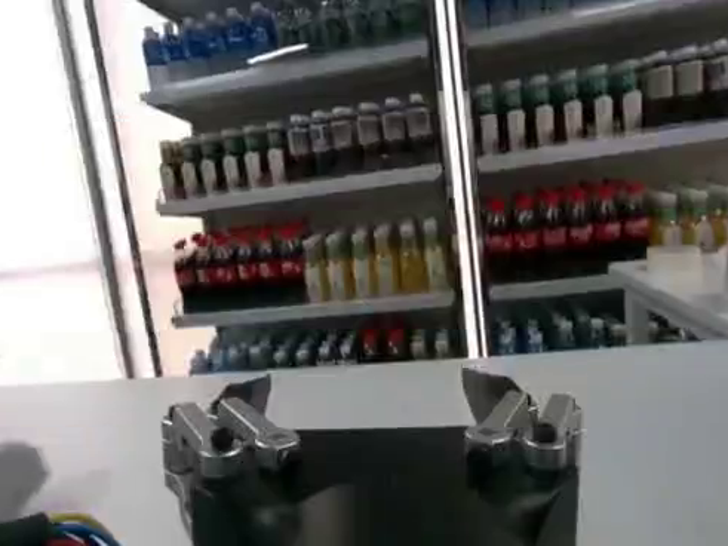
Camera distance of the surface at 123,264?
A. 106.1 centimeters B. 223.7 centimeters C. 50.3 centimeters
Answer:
B. 223.7 centimeters
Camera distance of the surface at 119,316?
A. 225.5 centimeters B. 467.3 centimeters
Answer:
A. 225.5 centimeters
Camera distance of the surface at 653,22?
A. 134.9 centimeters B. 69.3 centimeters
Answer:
A. 134.9 centimeters
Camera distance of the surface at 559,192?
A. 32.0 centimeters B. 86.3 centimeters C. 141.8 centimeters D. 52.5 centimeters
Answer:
C. 141.8 centimeters
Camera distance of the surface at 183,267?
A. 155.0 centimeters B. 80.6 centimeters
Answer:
A. 155.0 centimeters
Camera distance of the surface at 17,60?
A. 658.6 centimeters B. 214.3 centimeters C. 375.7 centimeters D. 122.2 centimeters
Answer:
B. 214.3 centimeters
